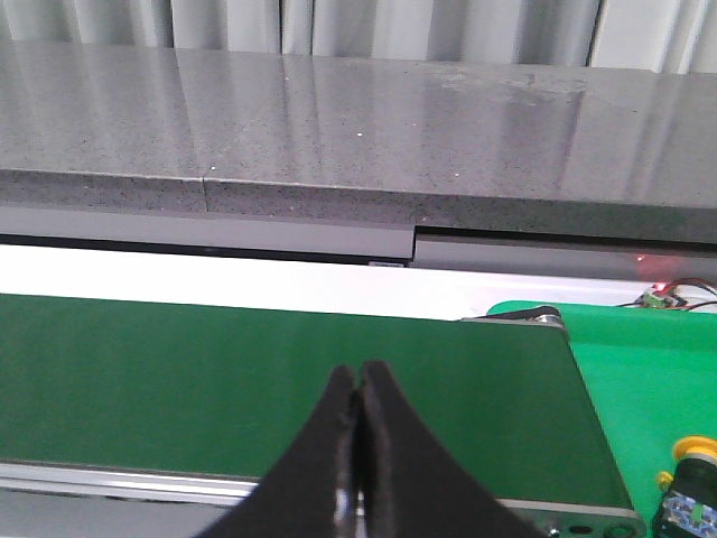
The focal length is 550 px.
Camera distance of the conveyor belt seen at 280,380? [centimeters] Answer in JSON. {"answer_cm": 36.1}
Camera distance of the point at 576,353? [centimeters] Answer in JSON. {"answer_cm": 49.2}
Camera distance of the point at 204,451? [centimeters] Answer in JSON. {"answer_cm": 31.3}
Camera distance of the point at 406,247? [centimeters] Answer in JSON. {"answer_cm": 60.3}
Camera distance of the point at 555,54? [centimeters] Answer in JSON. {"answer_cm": 104.8}
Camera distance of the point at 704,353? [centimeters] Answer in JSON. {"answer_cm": 49.8}
